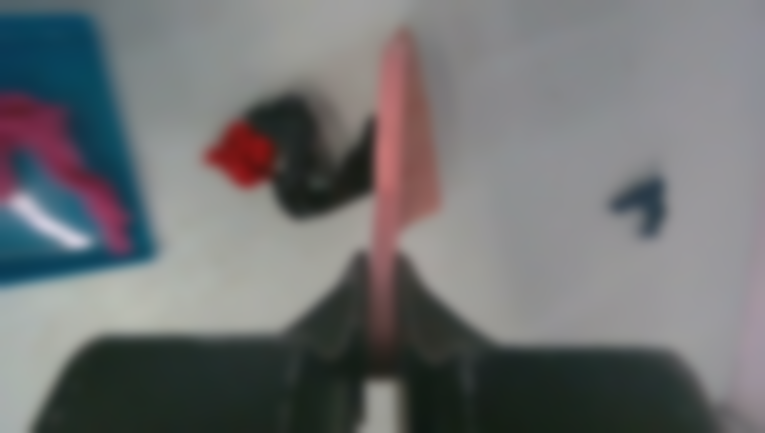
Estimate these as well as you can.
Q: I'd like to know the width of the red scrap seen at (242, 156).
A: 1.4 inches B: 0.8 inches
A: A
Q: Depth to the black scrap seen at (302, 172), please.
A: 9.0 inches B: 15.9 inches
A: A
